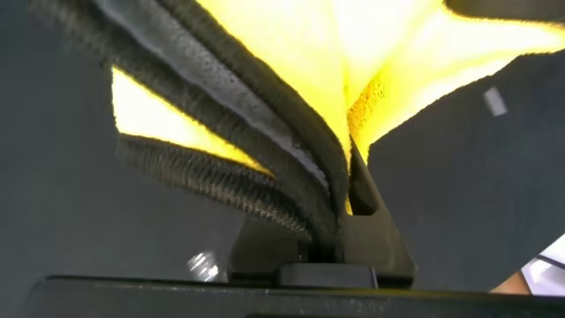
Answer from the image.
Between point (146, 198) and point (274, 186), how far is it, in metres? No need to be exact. Straight line: 0.21 metres.
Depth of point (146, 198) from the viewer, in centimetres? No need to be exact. Estimated at 25 centimetres.
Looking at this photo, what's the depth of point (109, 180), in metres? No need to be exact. Maybe 0.25 metres.
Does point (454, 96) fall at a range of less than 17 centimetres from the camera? no
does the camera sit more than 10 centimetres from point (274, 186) no
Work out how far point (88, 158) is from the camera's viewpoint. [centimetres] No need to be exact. I'd say 24 centimetres.
